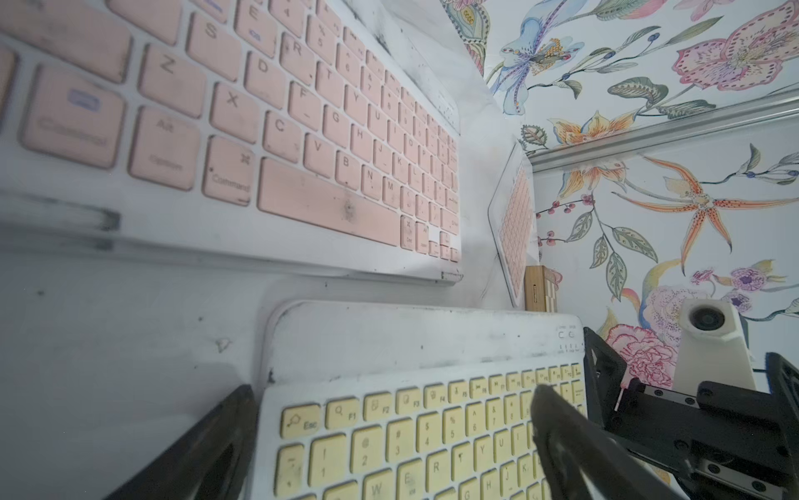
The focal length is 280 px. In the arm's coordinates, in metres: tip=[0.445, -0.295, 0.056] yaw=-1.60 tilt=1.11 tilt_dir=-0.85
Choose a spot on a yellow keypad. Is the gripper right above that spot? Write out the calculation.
Yellow keypad: at (301, 419)
Going straight down, the gripper lands at: (339, 388)
Gap right in the image ≈ -0.014 m
Gap up in the image ≈ -0.007 m
Image right, in the arm's axes = (cos(yaw), sin(yaw)) = (cos(-1.60), sin(-1.60)) = (-0.029, -1.000)
Image up, in the arm's axes = (-sin(yaw), cos(yaw)) = (1.000, -0.029)
Move = gap right × image right + gap up × image up = -0.014 × (-0.029, -1.000) + (-0.007) × (1.000, -0.029) = (-0.007, 0.014) m
Target = tip + move = (0.445, -0.295) + (-0.007, 0.014) = (0.438, -0.281) m
Length of the move = √((-0.007)² + 0.014²) = 0.016 m
Lined up (within 0.02 m)? 0.016 < 0.02, so yes
